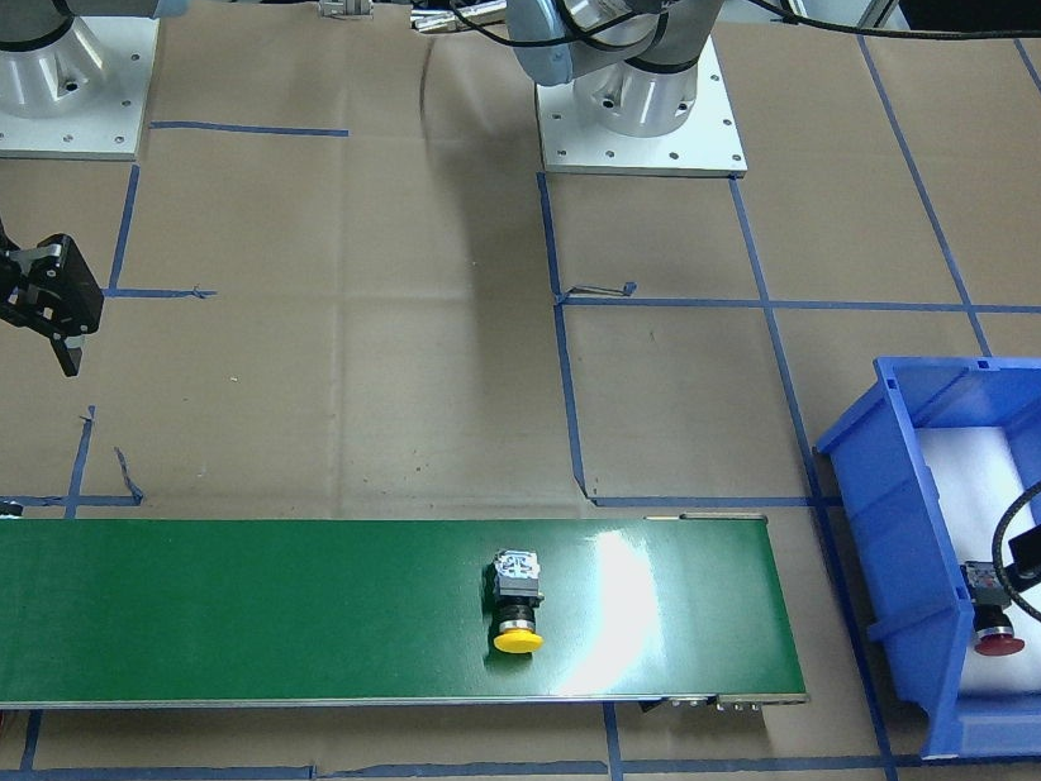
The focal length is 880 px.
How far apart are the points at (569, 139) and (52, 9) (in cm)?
60.8
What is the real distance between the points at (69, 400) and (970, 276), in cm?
102.4
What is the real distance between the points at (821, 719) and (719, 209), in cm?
57.9
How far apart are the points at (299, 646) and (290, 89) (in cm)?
72.0
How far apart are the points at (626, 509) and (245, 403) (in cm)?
39.7
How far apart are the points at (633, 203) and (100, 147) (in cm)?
64.0
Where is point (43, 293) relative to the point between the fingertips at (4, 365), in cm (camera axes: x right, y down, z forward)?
4.4, -4.4, -4.3
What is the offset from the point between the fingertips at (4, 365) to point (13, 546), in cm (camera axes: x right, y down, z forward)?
-6.9, 15.2, 16.7
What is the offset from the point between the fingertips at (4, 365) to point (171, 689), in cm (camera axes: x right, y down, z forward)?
7.8, 25.5, 11.7
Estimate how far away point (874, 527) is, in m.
0.836
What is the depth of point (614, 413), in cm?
91.7
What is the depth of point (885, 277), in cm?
102.5
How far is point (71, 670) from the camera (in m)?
0.698
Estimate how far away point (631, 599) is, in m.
0.750
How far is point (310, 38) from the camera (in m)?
1.169
